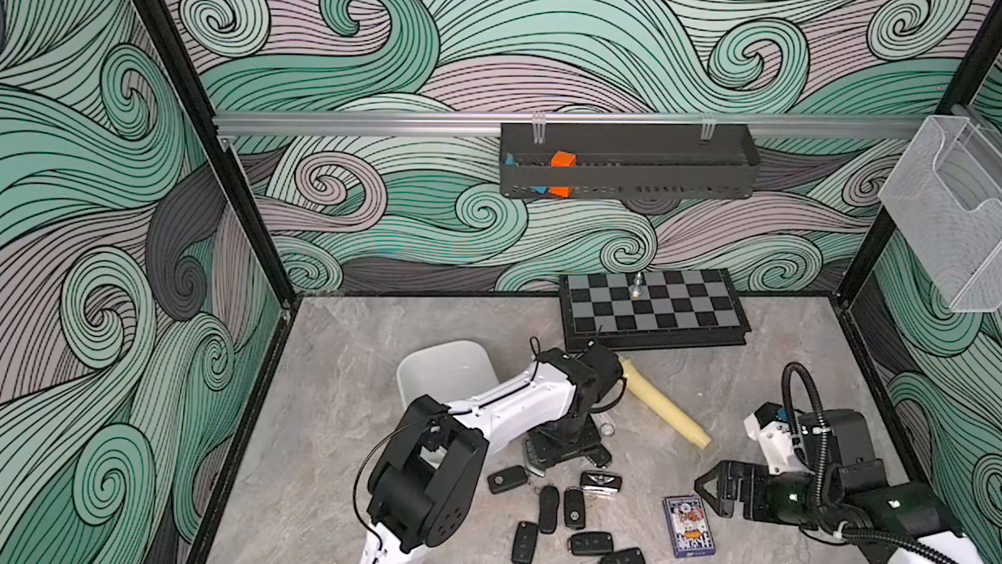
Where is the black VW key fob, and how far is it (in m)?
(515, 476), 0.959 m
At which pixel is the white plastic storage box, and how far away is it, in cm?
(461, 369), 108.0 cm
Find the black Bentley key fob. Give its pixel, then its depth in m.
(592, 480), 0.952 m
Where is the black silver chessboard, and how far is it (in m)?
(617, 309), 1.165 m
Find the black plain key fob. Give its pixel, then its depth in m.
(549, 495), 0.936 m
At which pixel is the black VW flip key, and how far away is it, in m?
(576, 506), 0.925 m
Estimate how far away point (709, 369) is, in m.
1.118
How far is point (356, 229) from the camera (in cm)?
115.6
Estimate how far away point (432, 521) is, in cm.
56.3
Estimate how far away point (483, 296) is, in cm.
125.3
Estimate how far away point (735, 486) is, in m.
0.704
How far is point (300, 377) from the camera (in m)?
1.100
